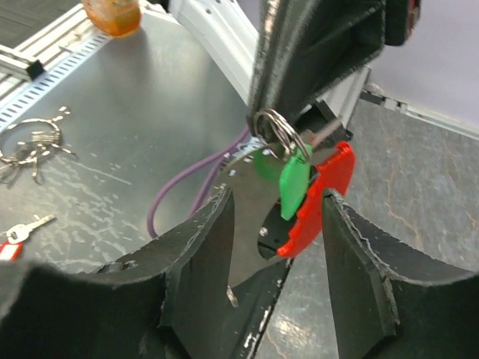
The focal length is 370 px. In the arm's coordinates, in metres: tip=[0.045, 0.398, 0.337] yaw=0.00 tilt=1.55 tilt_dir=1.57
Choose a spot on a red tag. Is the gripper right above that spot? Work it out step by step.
Red tag: pixel (9, 251)
Going straight down, the gripper lands at: (245, 352)
Offset right in the picture ≈ -0.283 m
Offset up in the picture ≈ 0.097 m
Picture right, in the arm's axes = (cos(yaw), sin(yaw)) = (cos(0.00), sin(0.00)) = (1.000, 0.000)
Picture up, in the arm's axes = (-sin(yaw), cos(yaw)) = (0.000, 1.000)
Move = offset right * picture right + offset up * picture up = -0.283 * (1.000, 0.000) + 0.097 * (0.000, 1.000) = (-0.283, 0.097) m
Goal = tip + move = (0.045, 0.398) + (-0.283, 0.097) = (-0.238, 0.495) m
Distance to move = sqrt((-0.283)^2 + 0.097^2) = 0.299 m
Lined up (within 0.02 m)? 0.299 >= 0.02, so no
